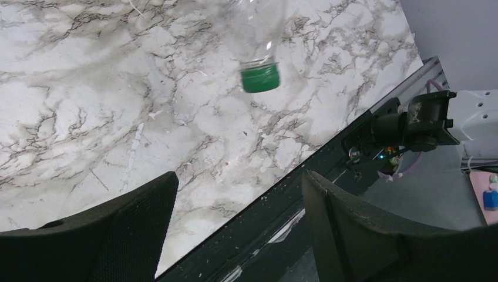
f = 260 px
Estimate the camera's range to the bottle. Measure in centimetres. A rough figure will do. Close to 39 centimeters.
